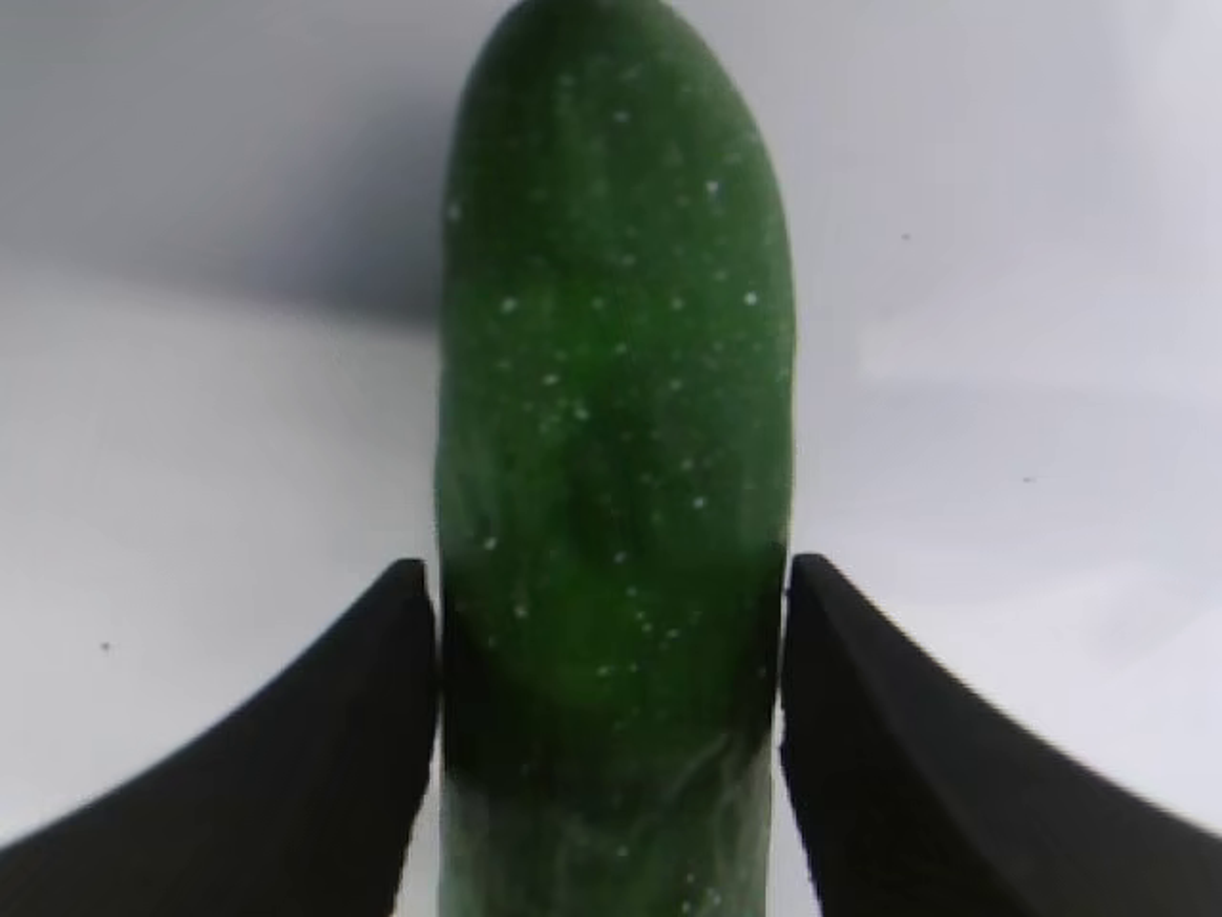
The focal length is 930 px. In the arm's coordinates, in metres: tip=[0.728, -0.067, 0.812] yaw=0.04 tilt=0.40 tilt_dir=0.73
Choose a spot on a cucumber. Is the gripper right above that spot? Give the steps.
Cucumber: at (611, 421)
Spot straight below the gripper: (606, 621)
Error right in the image: about -0.006 m
Error up in the image: about 0.029 m
Image right, in the arm's axes = (cos(yaw), sin(yaw)) = (cos(0.04), sin(0.04)) = (0.999, 0.040)
Image up, in the arm's axes = (-sin(yaw), cos(yaw)) = (-0.040, 0.999)
Move = error right * image right + error up * image up = -0.006 * (0.999, 0.040) + 0.029 * (-0.040, 0.999) = (-0.007, 0.029) m
New position = tip + move = (0.728, -0.067) + (-0.007, 0.029) = (0.721, -0.038) m
Length of the move = sqrt((-0.007)^2 + 0.029^2) = 0.030 m
Lined up (within 0.02 m)? 0.030 >= 0.02, so no
